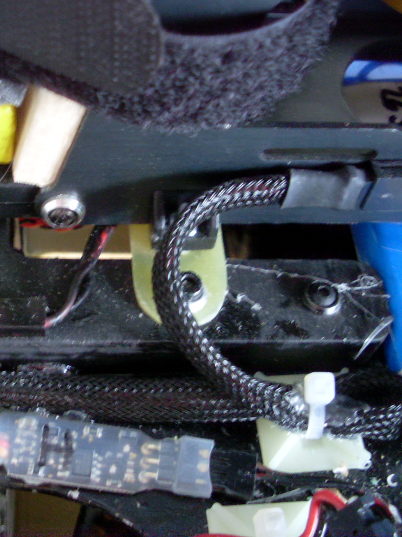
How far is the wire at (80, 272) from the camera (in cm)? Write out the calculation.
Edges: (105, 226), (52, 326)
Real size ≈ 1.9 cm
Apparent size = √((105 - 52)² + (326 - 226)²) = 113 px
Focal length ≈ 780 px
Depth = focal length × real size / apparent size = 780 × 1.9 / 113 = 13.1 cm
